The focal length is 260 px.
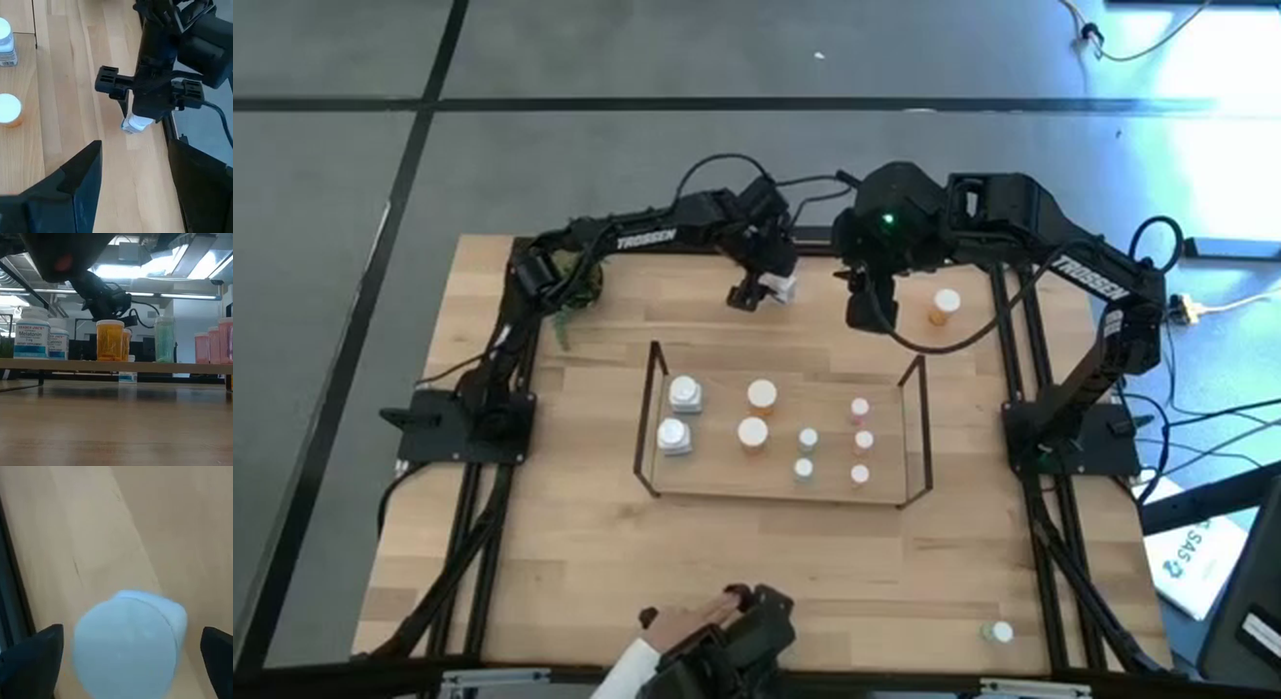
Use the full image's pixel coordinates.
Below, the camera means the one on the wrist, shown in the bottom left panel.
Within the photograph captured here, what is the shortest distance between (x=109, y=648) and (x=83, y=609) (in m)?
0.094

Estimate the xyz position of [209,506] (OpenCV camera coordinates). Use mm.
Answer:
(60, -49, 166)

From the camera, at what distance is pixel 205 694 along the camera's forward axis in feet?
0.490

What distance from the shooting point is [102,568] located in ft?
0.591

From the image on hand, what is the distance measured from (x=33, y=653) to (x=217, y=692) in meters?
0.068

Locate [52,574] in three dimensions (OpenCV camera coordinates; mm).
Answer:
(-48, -6, 190)

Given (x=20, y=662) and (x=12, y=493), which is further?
(x=12, y=493)

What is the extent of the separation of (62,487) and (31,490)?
0.028m

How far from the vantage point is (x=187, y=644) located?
0.515 ft

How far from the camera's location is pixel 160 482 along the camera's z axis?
17.8 centimetres

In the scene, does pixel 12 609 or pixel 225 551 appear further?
pixel 12 609

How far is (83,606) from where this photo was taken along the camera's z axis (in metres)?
0.179

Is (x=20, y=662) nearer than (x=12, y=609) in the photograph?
Yes

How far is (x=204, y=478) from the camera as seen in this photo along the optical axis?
170 mm

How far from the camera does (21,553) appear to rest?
20.0cm

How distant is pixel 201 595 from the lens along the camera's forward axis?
0.159 metres

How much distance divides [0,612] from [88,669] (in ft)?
0.390
